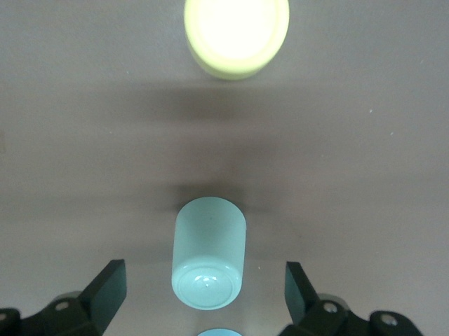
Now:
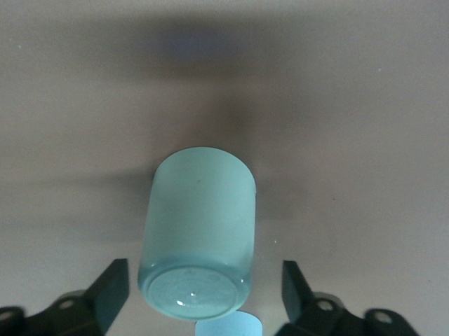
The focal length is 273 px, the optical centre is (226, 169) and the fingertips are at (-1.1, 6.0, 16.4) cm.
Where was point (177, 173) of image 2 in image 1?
[197, 212]
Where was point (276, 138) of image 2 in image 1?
[261, 194]
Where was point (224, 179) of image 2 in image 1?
[226, 218]
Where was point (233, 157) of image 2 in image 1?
[233, 204]
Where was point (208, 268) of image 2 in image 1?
[217, 269]
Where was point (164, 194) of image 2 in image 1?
[188, 224]
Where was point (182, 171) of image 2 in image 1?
[200, 211]
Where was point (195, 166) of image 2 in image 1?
[208, 208]
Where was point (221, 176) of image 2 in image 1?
[225, 216]
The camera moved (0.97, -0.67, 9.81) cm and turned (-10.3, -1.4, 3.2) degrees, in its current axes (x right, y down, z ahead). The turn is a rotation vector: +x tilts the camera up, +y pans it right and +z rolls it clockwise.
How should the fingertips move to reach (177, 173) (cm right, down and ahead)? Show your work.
In image 1: (197, 212)
Lens distortion: small
Corrected for the turn = (197, 212) rotated by (10.3, 1.4, -3.2) degrees = (205, 164)
Disparity in x = 205 − 177 = 28 px
Pixels from centre = 205 − 226 = -21 px
Depth = (focal length × move right − pixels from centre × move ahead) / disparity = (273 × 0.97 − (-21) × 9.81) / 28 = (264.81 − (-206.01)) / 28 = 470.82 / 28 = 16.8 cm
Right of the camera = (x − centre x) × depth / focal length = (177 − 226) × 16.8 / 273 = -3.0 cm
Down from the camera = (y − centre y) × depth / focal length = (173 − 169) × 16.8 / 273 = 0.2 cm
From the fingertips = (right, down, depth) − fingertips = (-3.0, 0.2, 16.8) − (-1.1, 6.0, 16.4) = (-1.9, -5.8, 0.4) cm
Between the fingers? no
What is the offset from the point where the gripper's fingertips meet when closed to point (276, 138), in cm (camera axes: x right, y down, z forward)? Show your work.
In image 1: (261, 194)
Lens distortion: small
Corrected for the turn = (261, 194) rotated by (10.3, 1.4, -3.2) degrees = (268, 143)
Disparity in x = 268 − 276 = -8 px, too small to triangulate
Estimated depth ≈ 17.9 cm
Right of the camera = (x − centre x) × depth / focal length = (276 − 226) × 17.9 / 273 = 3.3 cm
Down from the camera = (y − centre y) × depth / focal length = (138 − 169) × 17.9 / 273 = -2.0 cm
From the fingertips = (right, down, depth) − fingertips = (3.3, -2.0, 17.9) − (-1.1, 6.0, 16.4) = (4.4, -8.0, 1.5) cm
Between the fingers? no
